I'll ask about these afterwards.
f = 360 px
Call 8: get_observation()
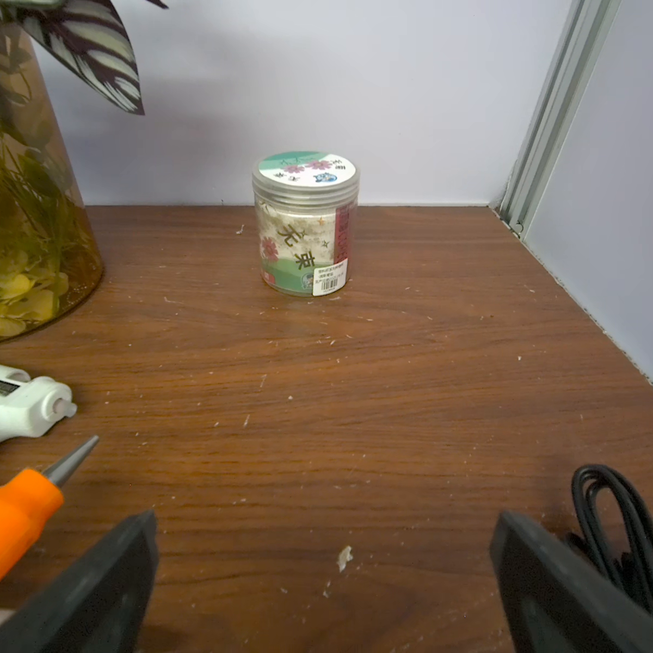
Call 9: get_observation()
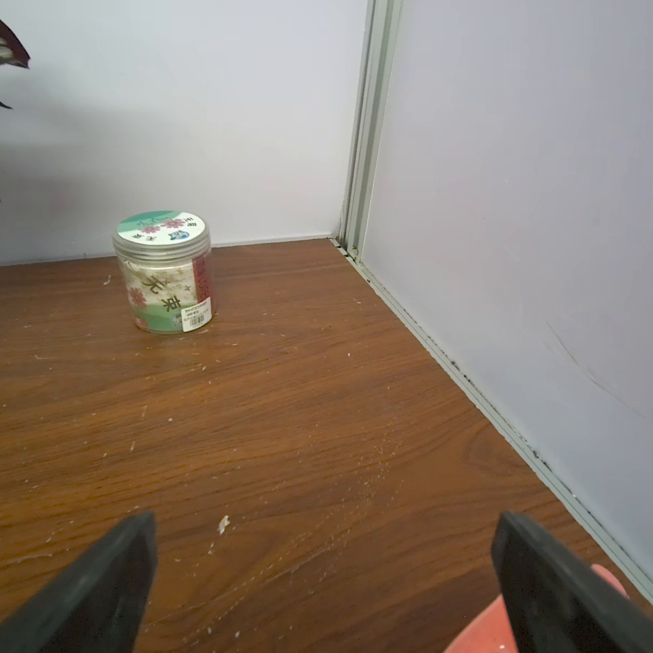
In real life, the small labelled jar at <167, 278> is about 4 inches long.
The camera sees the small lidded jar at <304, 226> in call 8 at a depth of 11 inches.
